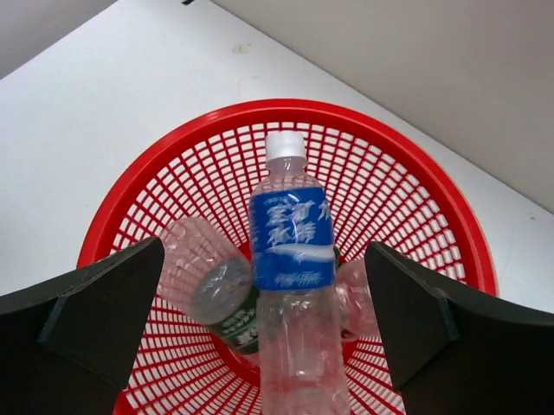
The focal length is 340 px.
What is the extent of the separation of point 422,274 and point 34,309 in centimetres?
10.1

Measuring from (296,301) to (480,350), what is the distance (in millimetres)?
133

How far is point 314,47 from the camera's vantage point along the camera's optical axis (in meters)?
0.52

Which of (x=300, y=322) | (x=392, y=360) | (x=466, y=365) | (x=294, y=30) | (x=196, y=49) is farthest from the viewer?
(x=196, y=49)

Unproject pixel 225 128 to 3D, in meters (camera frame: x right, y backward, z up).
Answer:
(-0.040, -0.260, 0.065)

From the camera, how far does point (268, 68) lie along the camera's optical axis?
55.6cm

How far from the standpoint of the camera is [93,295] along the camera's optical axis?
0.10m

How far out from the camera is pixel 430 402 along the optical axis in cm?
8.6

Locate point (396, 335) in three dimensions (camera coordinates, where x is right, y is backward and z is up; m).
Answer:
(0.039, -0.111, -0.041)

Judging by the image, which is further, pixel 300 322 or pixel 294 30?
pixel 294 30

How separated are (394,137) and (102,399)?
22.5cm

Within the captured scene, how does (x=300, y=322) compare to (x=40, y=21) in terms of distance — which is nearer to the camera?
(x=300, y=322)

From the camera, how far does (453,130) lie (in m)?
0.45

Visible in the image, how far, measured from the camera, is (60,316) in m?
0.08

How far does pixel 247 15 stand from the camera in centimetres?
58.2

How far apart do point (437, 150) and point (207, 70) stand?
1.258 ft

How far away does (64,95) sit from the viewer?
552 mm

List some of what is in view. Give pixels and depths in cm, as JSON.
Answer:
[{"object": "bin", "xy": [286, 107], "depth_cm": 25.1}]
